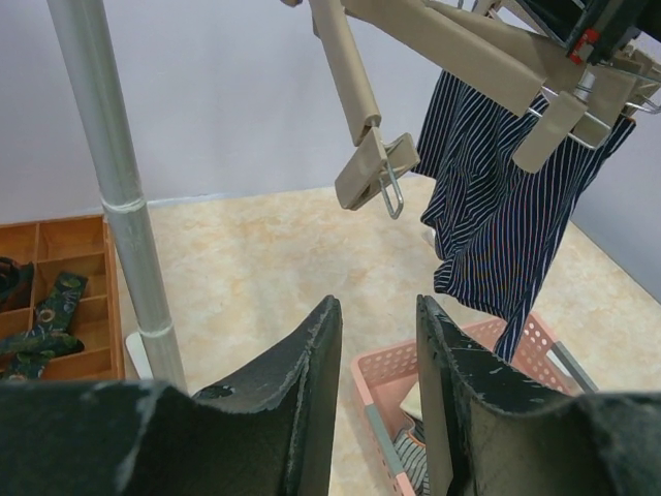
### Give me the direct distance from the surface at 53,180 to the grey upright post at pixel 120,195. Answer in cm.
The actual distance between the surface at 53,180 and the grey upright post at pixel 120,195 is close to 59.4 centimeters.

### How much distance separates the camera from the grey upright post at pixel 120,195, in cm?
The grey upright post at pixel 120,195 is at a depth of 24.7 centimeters.

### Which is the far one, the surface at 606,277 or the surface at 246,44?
Comparing how far the surface at 606,277 and the surface at 246,44 are from the camera, the farther is the surface at 606,277.

